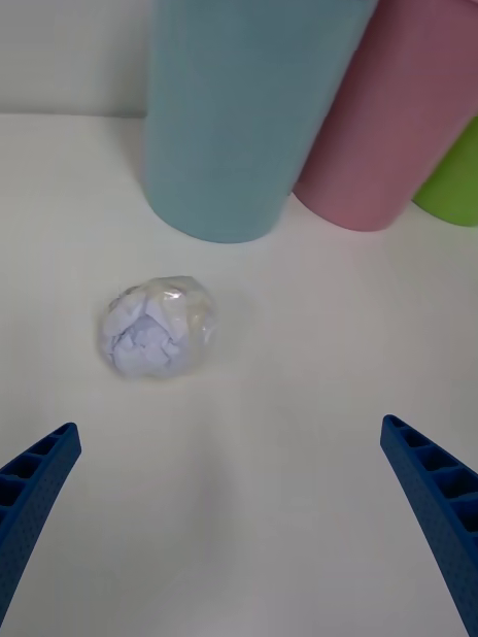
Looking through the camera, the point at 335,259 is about 42.4 centimeters away.
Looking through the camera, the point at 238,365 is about 31.8 centimeters away.
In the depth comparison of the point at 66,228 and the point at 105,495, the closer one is the point at 105,495.
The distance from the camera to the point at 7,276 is 32.2 centimeters.
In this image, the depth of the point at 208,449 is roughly 26.9 centimeters.
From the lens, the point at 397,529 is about 27.3 centimeters away.
